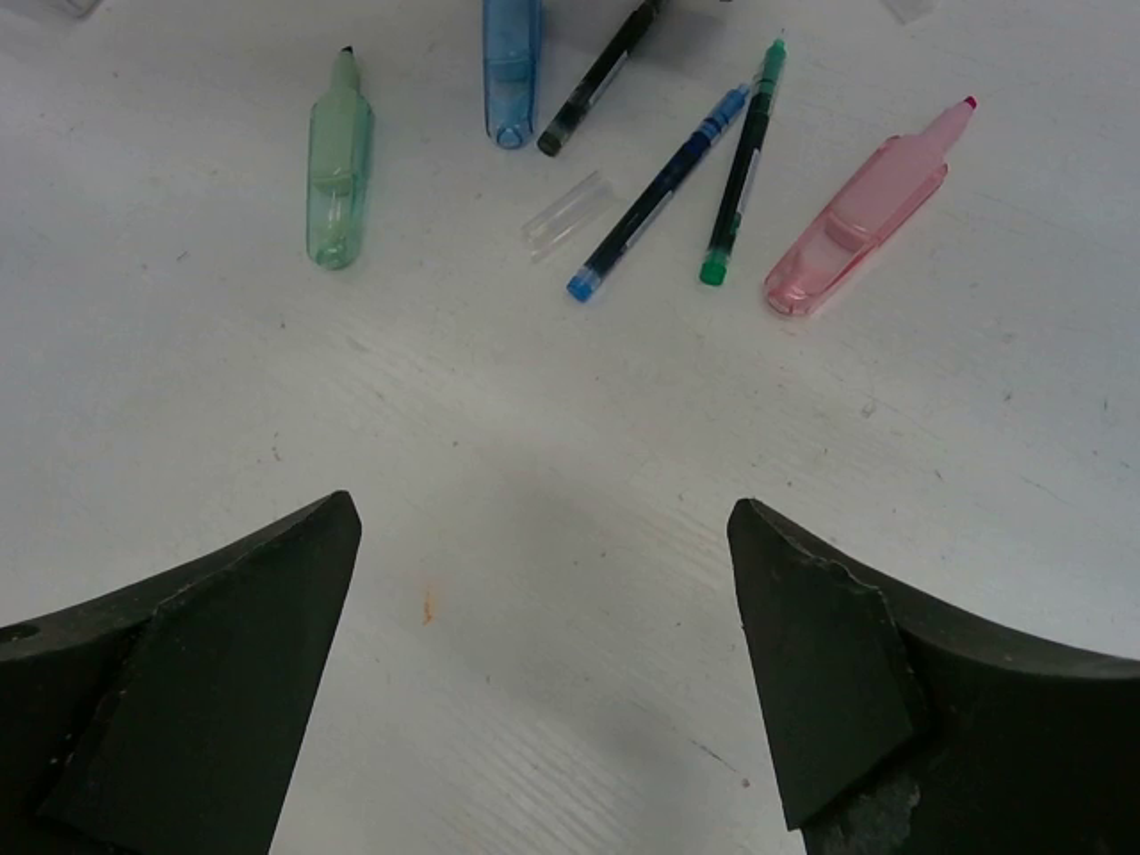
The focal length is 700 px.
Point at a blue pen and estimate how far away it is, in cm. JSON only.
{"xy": [631, 227], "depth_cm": 27.7}
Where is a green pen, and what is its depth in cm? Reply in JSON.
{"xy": [715, 268], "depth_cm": 26.5}
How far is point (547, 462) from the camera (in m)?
0.260
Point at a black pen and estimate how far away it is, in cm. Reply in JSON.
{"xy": [595, 81], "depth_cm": 30.0}
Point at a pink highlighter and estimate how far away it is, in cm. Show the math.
Pixel: (903, 173)
Opposite edges: (851, 181), (898, 227)
Size in pixels = sqrt((898 - 851)^2 + (227 - 181)^2) = 66 px
Physical size ≈ 2.5 cm
Distance from the camera = focal length * physical size / size in pixels = 700 * 2.5 / 66 = 26.5 cm
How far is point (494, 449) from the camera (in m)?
0.264
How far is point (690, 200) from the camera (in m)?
0.282
